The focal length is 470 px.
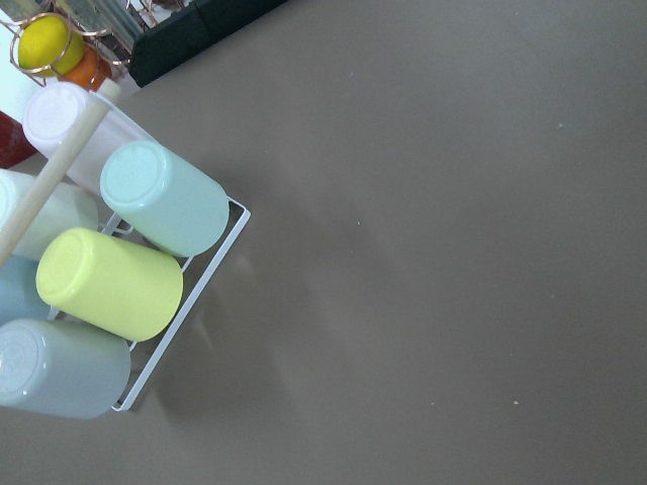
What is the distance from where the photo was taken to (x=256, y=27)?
540 mm

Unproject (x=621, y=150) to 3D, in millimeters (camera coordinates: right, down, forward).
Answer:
(273, -87, 430)

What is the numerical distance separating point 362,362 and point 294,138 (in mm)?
238

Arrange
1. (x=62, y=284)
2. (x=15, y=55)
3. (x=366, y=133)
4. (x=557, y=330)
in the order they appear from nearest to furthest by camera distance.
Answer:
(x=62, y=284) < (x=557, y=330) < (x=366, y=133) < (x=15, y=55)

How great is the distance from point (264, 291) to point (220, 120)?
0.199 metres

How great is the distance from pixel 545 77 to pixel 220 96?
33.9cm

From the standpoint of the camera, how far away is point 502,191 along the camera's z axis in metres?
0.440

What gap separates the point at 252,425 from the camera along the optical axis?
427mm

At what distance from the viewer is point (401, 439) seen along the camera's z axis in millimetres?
401

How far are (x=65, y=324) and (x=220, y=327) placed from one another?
0.143 metres

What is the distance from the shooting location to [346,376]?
423 millimetres

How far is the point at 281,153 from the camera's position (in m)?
0.493

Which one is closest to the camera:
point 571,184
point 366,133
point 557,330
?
point 557,330

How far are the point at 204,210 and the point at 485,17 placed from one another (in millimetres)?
357

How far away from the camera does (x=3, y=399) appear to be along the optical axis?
312 mm

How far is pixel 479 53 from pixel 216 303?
368 mm

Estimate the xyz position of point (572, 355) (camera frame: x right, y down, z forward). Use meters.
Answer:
(0.209, 0.092, 0.394)

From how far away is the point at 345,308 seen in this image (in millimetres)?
439

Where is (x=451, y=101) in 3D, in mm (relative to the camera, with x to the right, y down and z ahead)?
(128, -145, 473)

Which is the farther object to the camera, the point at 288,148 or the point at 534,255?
the point at 288,148

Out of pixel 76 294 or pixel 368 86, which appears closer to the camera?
pixel 76 294

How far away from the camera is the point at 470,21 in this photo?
19.38 inches

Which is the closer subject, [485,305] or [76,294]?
[76,294]
